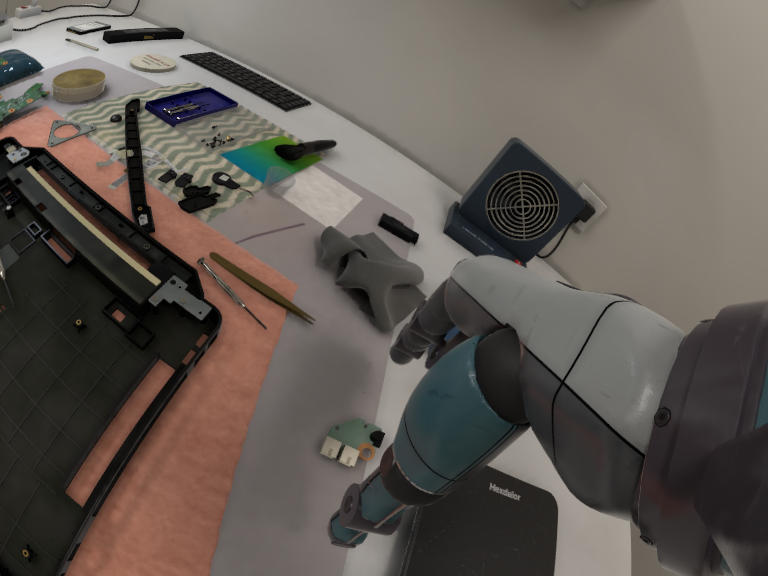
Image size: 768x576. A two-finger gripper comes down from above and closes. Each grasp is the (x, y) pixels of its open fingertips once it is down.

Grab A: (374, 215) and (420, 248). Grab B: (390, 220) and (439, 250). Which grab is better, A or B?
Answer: A

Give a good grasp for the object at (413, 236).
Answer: [[382, 210], [410, 255]]

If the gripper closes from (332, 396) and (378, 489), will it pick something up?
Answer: No

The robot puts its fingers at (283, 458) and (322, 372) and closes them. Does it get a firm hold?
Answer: No

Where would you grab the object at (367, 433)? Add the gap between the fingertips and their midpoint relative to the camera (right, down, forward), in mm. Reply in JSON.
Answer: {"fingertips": [[337, 490], [365, 399]], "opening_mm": 81, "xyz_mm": [-24, 115, 236]}

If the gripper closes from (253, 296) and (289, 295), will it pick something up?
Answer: No

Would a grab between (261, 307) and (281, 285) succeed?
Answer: Yes

